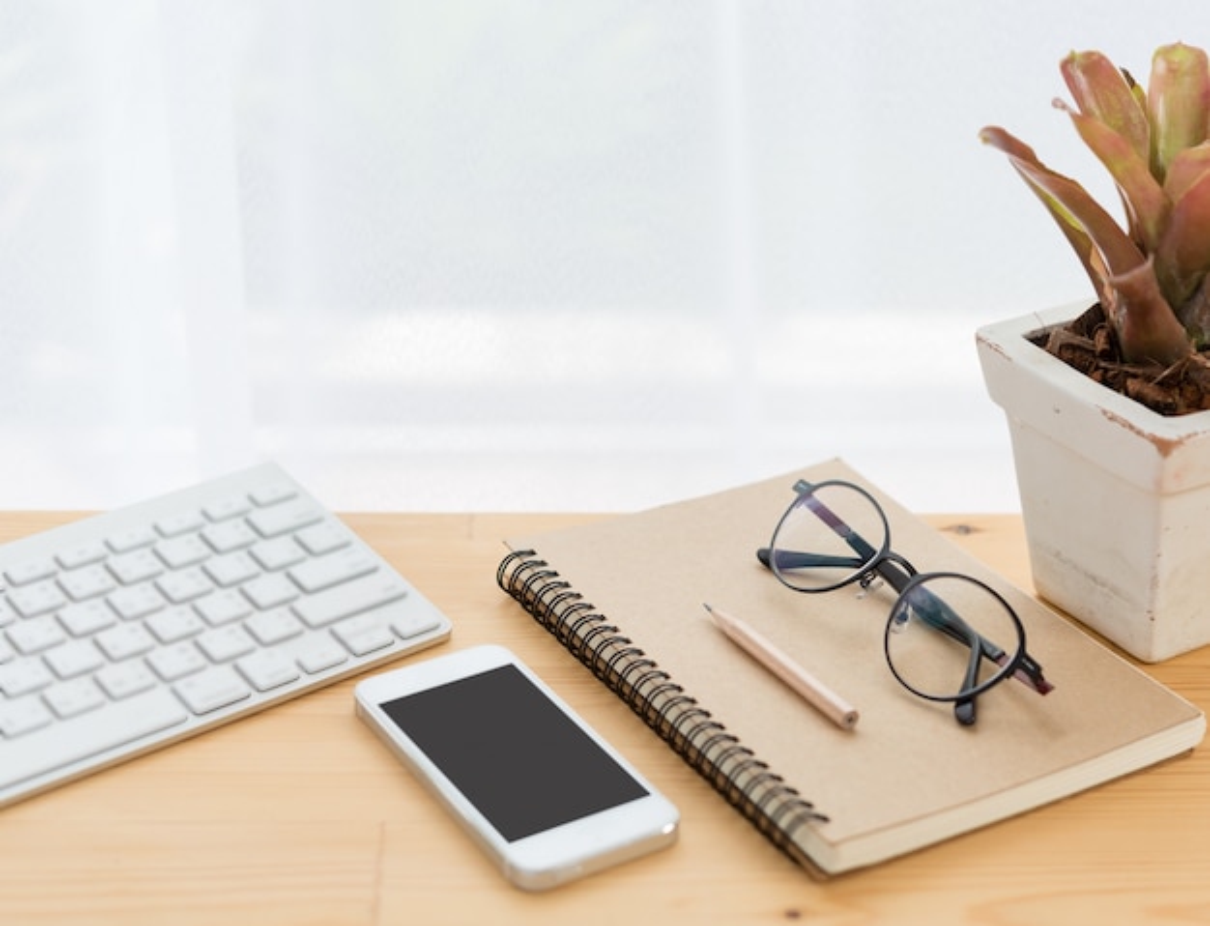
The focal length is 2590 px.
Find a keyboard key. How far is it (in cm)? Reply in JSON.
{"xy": [348, 600], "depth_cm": 78.6}
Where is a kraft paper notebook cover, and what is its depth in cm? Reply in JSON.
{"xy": [841, 646], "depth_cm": 75.4}
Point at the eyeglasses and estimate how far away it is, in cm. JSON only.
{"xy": [922, 604], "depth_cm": 76.1}
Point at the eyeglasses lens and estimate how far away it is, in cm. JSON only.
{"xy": [951, 638], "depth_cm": 75.4}
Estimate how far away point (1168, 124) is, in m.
0.747
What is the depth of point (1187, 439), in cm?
72.5
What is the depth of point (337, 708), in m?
0.755
